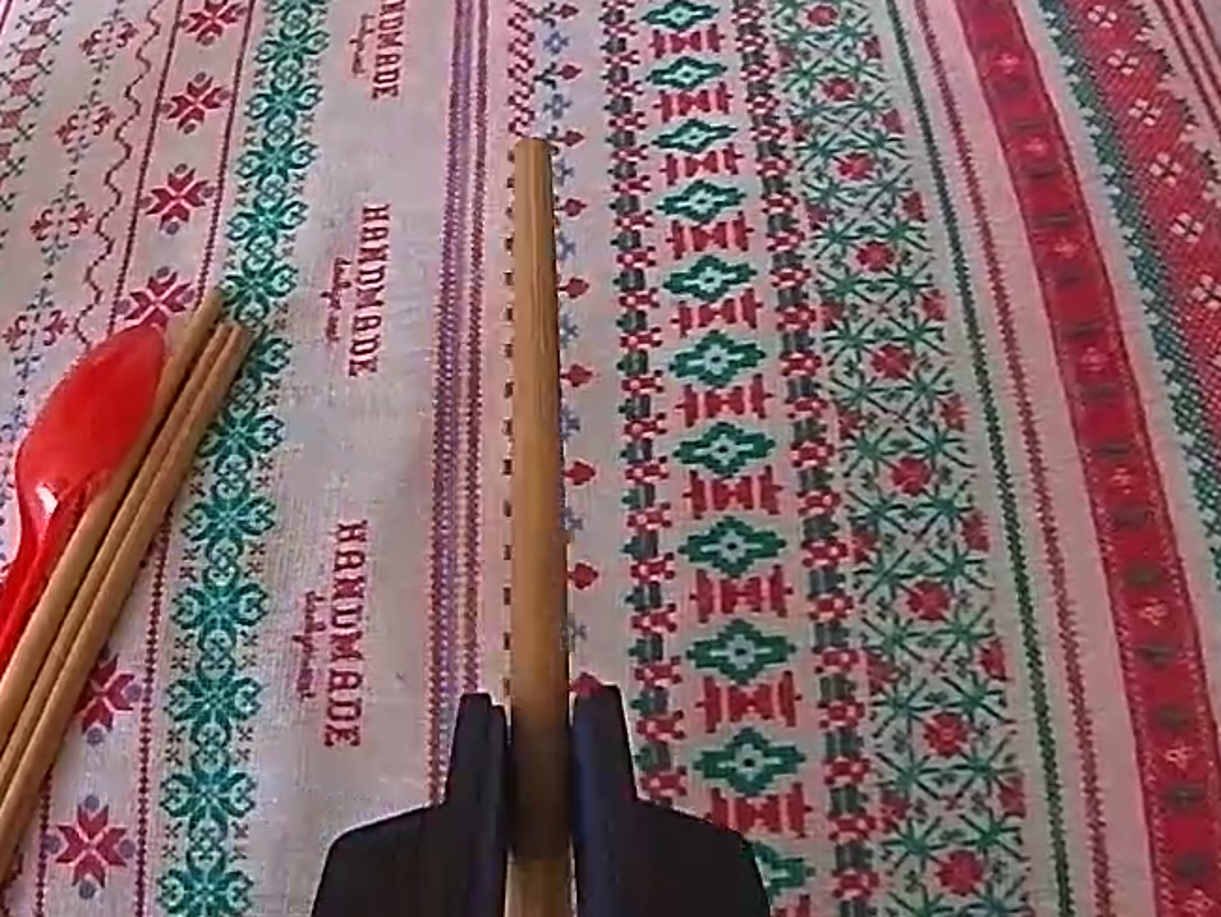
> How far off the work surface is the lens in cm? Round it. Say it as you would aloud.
eighteen centimetres
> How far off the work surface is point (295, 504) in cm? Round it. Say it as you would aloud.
zero centimetres
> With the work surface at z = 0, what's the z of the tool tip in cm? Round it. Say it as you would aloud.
five centimetres
